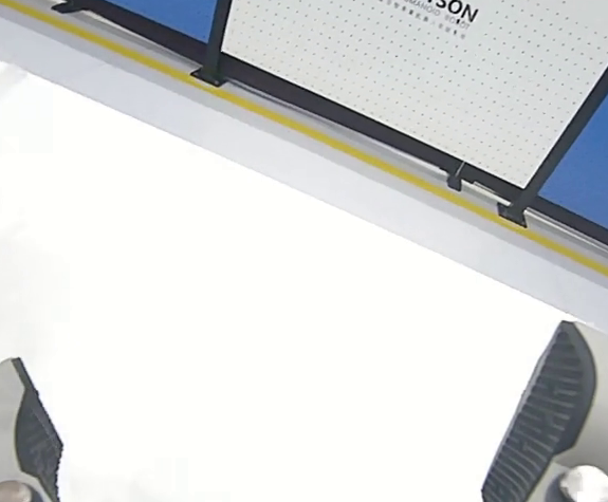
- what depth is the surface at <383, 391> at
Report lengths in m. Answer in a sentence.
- Along the camera's viewing axis, the surface at <383, 391> is 0.236 metres out.
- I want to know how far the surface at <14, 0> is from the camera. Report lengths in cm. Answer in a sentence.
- In camera coordinates, the surface at <14, 0> has a depth of 213.1 centimetres.
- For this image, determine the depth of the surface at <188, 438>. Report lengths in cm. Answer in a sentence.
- Measured from the camera, the surface at <188, 438> is 18.8 centimetres away.
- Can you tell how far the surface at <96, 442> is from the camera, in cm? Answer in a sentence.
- From where the picture was taken, the surface at <96, 442> is about 17.7 centimetres away.
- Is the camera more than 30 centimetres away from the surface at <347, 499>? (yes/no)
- no
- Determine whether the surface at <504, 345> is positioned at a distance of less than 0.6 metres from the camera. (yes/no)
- yes
